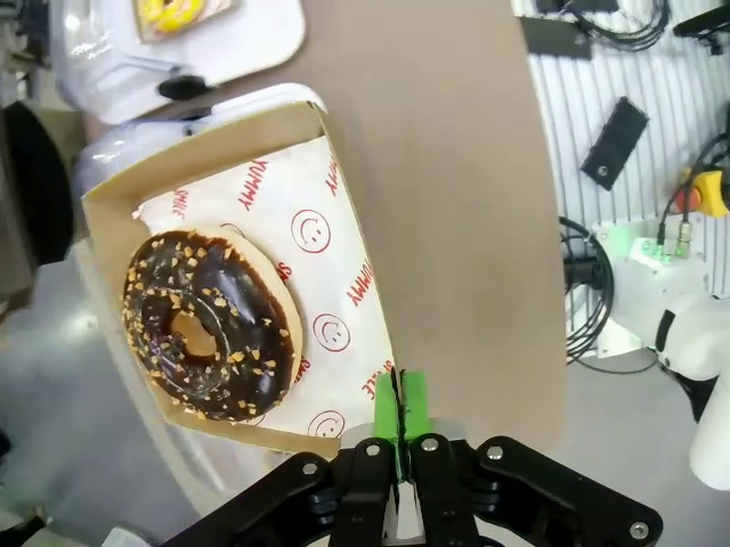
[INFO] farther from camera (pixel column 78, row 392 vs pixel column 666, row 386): pixel column 78, row 392
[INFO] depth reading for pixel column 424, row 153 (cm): 45.2
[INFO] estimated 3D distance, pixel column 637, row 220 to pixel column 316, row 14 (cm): 56.9
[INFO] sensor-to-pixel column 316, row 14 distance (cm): 40.9
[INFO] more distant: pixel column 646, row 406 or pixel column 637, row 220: pixel column 646, row 406
